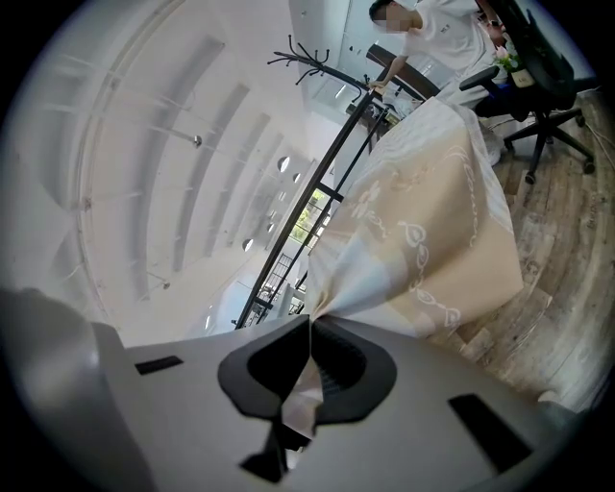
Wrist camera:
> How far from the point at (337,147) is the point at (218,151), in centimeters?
about 358.2 cm
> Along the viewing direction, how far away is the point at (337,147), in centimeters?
about 90.7 cm
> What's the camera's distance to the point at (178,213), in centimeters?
about 273.8 cm
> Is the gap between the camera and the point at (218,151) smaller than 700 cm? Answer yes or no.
yes
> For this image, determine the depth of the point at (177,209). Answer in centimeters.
about 264.9 cm
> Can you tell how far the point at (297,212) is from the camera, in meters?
about 1.043 m
